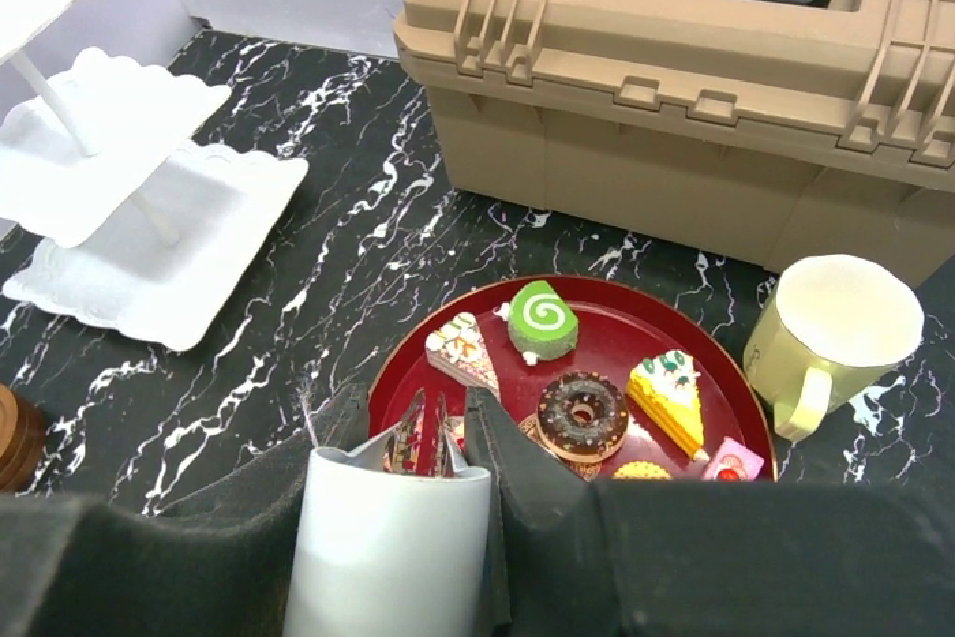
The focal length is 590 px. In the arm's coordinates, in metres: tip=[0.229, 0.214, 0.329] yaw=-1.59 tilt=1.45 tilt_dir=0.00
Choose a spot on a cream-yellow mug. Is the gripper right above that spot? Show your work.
Cream-yellow mug: at (836, 333)
Spot straight below the gripper: (506, 598)
Offset right in the picture ≈ 0.219 m
Offset up in the picture ≈ 0.124 m
Picture right, in the arm's axes = (cos(yaw), sin(yaw)) = (cos(-1.59), sin(-1.59)) = (-0.019, -1.000)
Picture up, in the arm's axes = (-sin(yaw), cos(yaw)) = (1.000, -0.019)
Move = offset right · picture right + offset up · picture up = 0.219 · (-0.019, -1.000) + 0.124 · (1.000, -0.019) = (0.120, -0.221) m
Goal = tip + move = (0.229, 0.214) + (0.120, -0.221) = (0.349, -0.007) m
Distance to move = √(0.120² + (-0.221)²) = 0.251 m
Lined up (within 0.02 m)? 0.251 ≥ 0.02, so no
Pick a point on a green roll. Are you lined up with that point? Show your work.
Green roll: at (543, 319)
Spot straight below the gripper: (506, 598)
Offset right in the picture ≈ 0.046 m
Offset up in the picture ≈ 0.199 m
Picture right, in the arm's axes = (cos(yaw), sin(yaw)) = (cos(-1.59), sin(-1.59)) = (-0.019, -1.000)
Picture up, in the arm's axes = (-sin(yaw), cos(yaw)) = (1.000, -0.019)
Move = offset right · picture right + offset up · picture up = 0.046 · (-0.019, -1.000) + 0.199 · (1.000, -0.019) = (0.198, -0.050) m
Goal = tip + move = (0.229, 0.214) + (0.198, -0.050) = (0.427, 0.164) m
Distance to move = √(0.198² + (-0.050)²) = 0.204 m
Lined up (within 0.02 m)? 0.204 ≥ 0.02, so no
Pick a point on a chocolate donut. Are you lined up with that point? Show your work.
Chocolate donut: at (583, 418)
Spot straight below the gripper: (506, 598)
Offset right in the picture ≈ 0.068 m
Offset up in the picture ≈ 0.121 m
Picture right, in the arm's axes = (cos(yaw), sin(yaw)) = (cos(-1.59), sin(-1.59)) = (-0.019, -1.000)
Picture up, in the arm's axes = (-sin(yaw), cos(yaw)) = (1.000, -0.019)
Move = offset right · picture right + offset up · picture up = 0.068 · (-0.019, -1.000) + 0.121 · (1.000, -0.019) = (0.120, -0.070) m
Goal = tip + move = (0.229, 0.214) + (0.120, -0.070) = (0.349, 0.144) m
Distance to move = √(0.120² + (-0.070)²) = 0.139 m
Lined up (within 0.02 m)? 0.139 ≥ 0.02, so no
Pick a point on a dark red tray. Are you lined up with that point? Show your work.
Dark red tray: at (630, 326)
Spot straight below the gripper: (506, 598)
Offset right in the picture ≈ 0.120 m
Offset up in the picture ≈ 0.206 m
Picture right, in the arm's axes = (cos(yaw), sin(yaw)) = (cos(-1.59), sin(-1.59)) = (-0.019, -1.000)
Picture up, in the arm's axes = (-sin(yaw), cos(yaw)) = (1.000, -0.019)
Move = offset right · picture right + offset up · picture up = 0.120 · (-0.019, -1.000) + 0.206 · (1.000, -0.019) = (0.204, -0.124) m
Goal = tip + move = (0.229, 0.214) + (0.204, -0.124) = (0.433, 0.090) m
Distance to move = √(0.204² + (-0.124)²) = 0.239 m
Lined up (within 0.02 m)? 0.239 ≥ 0.02, so no
